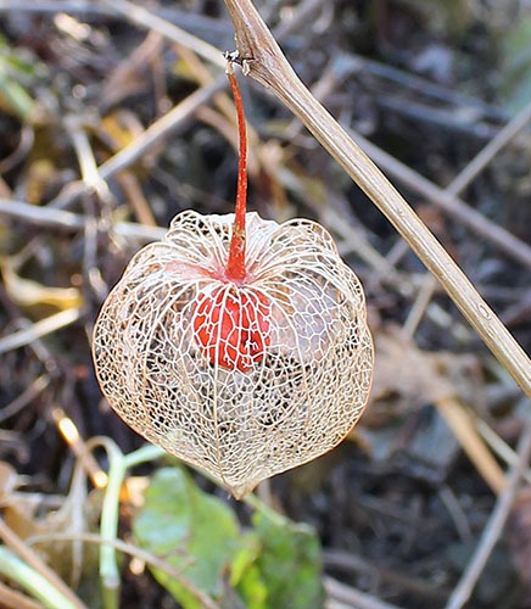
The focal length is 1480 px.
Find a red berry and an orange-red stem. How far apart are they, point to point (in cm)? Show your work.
Red berry: at (233, 327), depth ≈ 23.6 cm
Orange-red stem: at (240, 211), depth ≈ 23.2 cm
Offset in the image plane ≈ 1.8 cm
Depth offset = 23.6 - 23.2 = 0.4 cm
Total distance = sqrt(offset in the image plane^2 + depth offset^2) = sqrt(1.8^2 + 0.4^2) = 1.8 cm
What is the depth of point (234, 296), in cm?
24.1
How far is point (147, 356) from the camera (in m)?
0.242
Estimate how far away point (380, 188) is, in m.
0.213
